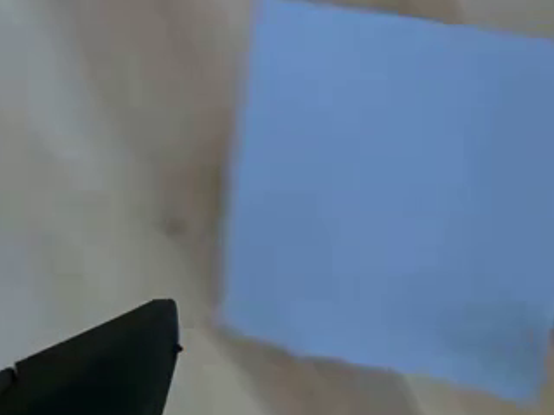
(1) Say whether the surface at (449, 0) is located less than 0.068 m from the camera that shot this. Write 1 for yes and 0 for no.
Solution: 0
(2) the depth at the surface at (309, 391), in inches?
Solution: Approximately 5.5 in
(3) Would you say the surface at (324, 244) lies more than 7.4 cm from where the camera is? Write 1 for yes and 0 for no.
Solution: 1
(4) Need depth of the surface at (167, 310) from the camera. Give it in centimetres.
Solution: Approximately 10.5 cm
